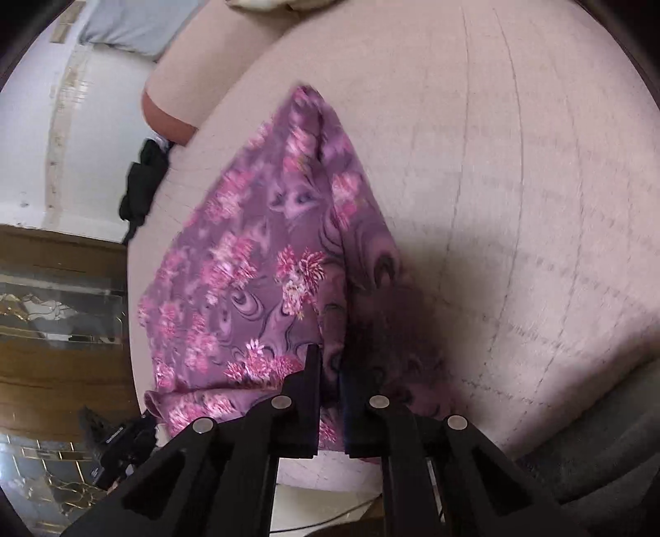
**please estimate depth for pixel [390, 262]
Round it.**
13 cm

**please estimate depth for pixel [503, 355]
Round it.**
9 cm

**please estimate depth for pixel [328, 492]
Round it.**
14 cm

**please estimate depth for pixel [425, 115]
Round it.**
13 cm

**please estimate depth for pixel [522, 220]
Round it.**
9 cm

